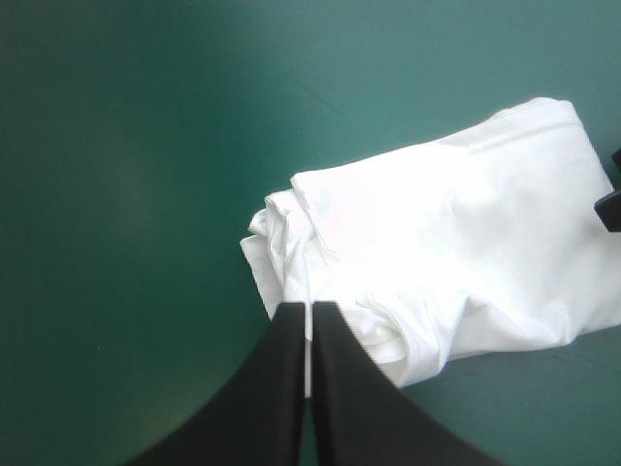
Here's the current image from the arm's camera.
By how much does the camera's distance to the point at (54,32) exceed its distance to the point at (350,313)? (in centimeters)
Approximately 20.8 cm.
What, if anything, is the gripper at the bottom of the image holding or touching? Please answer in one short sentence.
The gripper's fingers are over the edge of the white fabric, but it is not clear whether they are grasping it.
Depth of the point at (499,142) from the viewer? (in centimeters)
Approximately 37.1 cm.
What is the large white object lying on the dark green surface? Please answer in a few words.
A piece of white fabric
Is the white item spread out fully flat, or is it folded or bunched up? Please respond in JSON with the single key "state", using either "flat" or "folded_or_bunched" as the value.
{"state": "folded_or_bunched"}
Depth of the point at (491,309) from the viewer? (in centimeters)
Approximately 33.0 cm.
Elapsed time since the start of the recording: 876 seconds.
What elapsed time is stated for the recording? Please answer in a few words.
876 seconds
What's the z-distance of the T-shirt at (456,244) from the camera? (in centimeters)
Approximately 35.6 cm.
